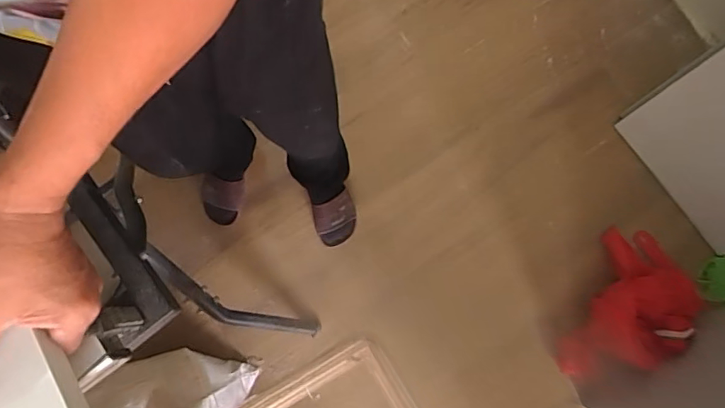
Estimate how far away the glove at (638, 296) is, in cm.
117.0
